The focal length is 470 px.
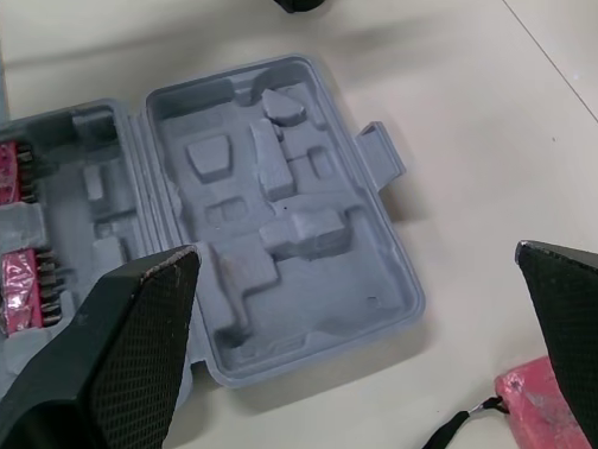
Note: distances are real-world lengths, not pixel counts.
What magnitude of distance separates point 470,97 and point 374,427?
0.231 meters

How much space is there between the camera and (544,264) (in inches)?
3.56

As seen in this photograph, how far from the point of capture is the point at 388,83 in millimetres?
334

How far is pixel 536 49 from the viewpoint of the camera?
35.0 cm

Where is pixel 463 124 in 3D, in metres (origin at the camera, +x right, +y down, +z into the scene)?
(0.114, -0.070, 0.318)

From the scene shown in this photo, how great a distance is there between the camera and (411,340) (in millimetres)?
255

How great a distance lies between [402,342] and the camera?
0.254 m

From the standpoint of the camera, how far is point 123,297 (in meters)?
0.072

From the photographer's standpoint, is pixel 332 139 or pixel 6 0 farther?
pixel 6 0

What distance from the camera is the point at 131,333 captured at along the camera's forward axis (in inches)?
2.72

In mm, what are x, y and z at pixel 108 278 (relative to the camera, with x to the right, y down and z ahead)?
(-31, 9, 77)

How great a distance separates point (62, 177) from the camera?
298 mm

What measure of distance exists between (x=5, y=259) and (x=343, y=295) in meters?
0.190

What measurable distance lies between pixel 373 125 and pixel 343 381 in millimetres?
150

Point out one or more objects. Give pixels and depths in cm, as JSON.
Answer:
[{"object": "pink tape measure", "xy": [549, 412], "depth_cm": 23.3}, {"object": "loose black strap", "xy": [443, 436], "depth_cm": 23.5}]

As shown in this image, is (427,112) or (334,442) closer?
(334,442)

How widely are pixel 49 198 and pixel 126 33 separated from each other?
147 millimetres

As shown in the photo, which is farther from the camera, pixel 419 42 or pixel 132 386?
pixel 419 42
